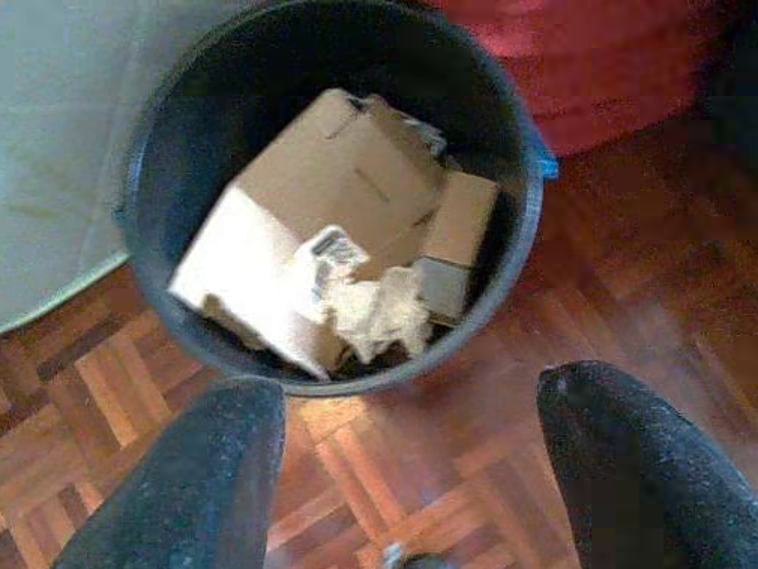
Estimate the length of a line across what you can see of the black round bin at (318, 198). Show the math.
True size ~ 31.8 cm
Edges: (126, 198), (541, 198)
Size in pixels = 541 - 126 = 415 px
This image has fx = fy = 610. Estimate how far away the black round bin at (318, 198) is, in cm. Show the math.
Depth = focal length * true size / size in pixels = 610 * 31.8 / 415 = 46.7 cm
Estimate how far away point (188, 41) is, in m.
0.512
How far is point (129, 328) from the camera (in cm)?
72.7
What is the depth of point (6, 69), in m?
0.449
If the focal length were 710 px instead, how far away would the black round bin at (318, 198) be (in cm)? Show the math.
Depth = focal length * true size / size in pixels = 710 * 31.8 / 415 = 54.4 cm
